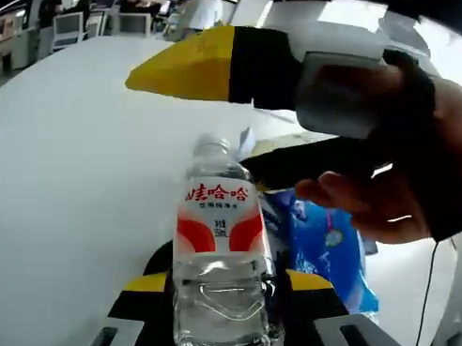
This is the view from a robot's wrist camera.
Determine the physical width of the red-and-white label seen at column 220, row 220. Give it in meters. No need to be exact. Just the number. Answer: 0.05
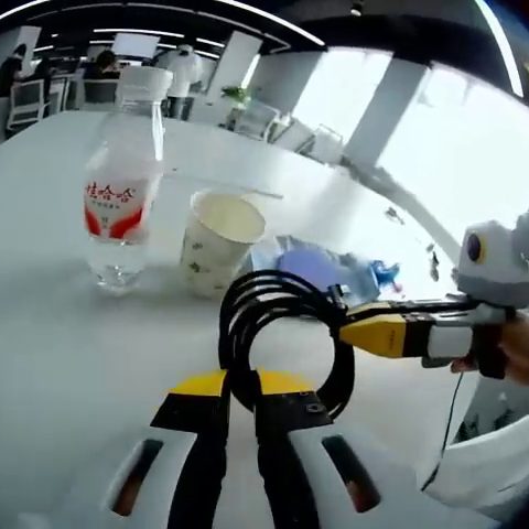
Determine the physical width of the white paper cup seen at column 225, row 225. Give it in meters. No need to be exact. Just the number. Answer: 0.05
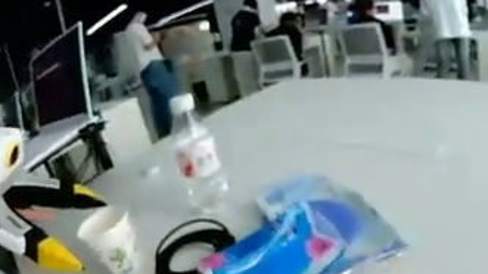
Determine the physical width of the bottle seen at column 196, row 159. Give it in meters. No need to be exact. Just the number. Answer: 0.06
